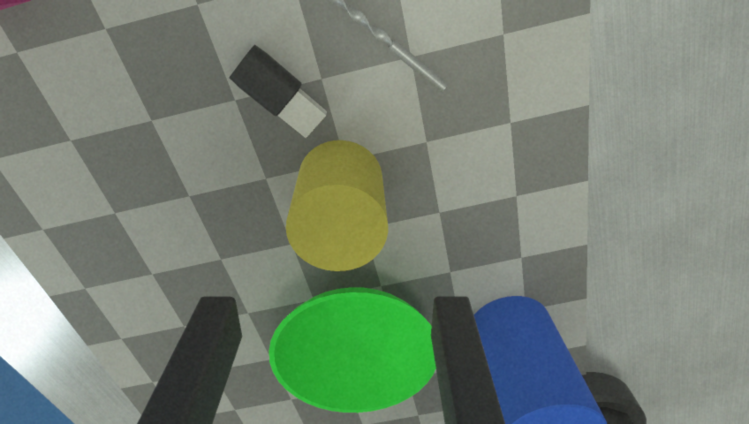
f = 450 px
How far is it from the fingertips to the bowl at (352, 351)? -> 6.9 inches
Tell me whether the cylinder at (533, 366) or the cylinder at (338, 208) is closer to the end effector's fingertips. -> The cylinder at (338, 208)
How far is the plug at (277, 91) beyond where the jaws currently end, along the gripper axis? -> 4.0 inches
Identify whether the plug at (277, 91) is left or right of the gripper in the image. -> Left
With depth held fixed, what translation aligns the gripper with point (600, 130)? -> 5.0 inches to the right; 0.5 inches up
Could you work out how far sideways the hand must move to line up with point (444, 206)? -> 2.0 inches to the right
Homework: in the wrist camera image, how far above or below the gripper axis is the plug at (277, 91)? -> 1.5 inches up
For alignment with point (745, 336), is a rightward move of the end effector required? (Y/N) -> Y
